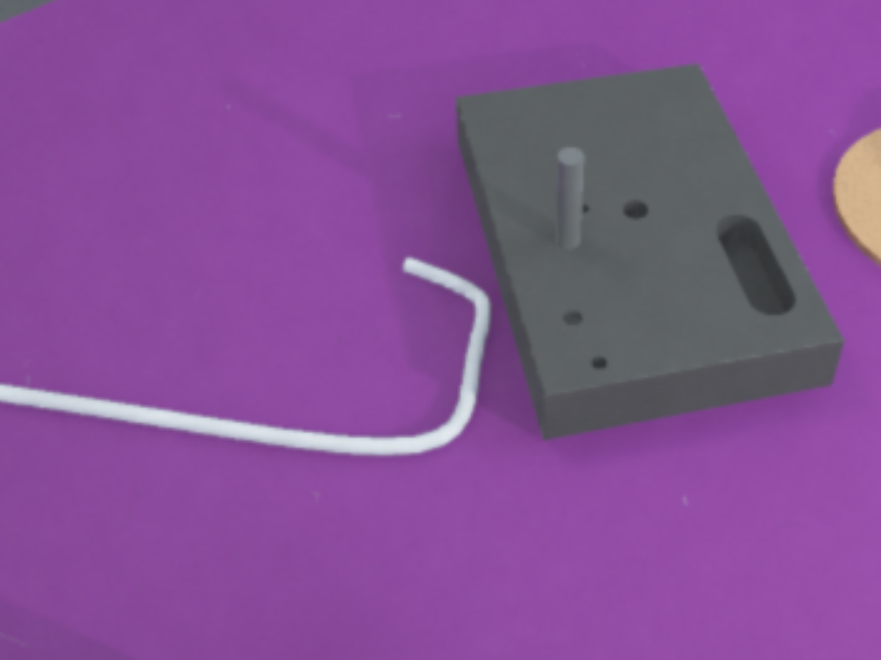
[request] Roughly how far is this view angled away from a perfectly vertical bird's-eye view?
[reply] 41°
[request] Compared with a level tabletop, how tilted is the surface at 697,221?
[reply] 0°
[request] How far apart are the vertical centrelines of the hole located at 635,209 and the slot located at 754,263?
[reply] 5.0 cm
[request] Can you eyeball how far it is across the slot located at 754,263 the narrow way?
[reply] 1.7 cm
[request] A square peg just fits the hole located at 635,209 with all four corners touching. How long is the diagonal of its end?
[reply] 1.0 cm
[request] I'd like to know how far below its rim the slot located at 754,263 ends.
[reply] 1.4 cm
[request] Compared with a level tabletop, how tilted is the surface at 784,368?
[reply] 90°
